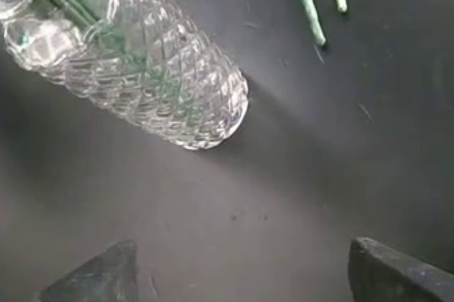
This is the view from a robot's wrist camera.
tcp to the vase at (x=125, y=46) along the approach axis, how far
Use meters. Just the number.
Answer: 0.056
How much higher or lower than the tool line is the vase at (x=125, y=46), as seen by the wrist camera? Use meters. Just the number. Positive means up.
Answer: 0.046
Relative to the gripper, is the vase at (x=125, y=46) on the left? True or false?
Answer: true
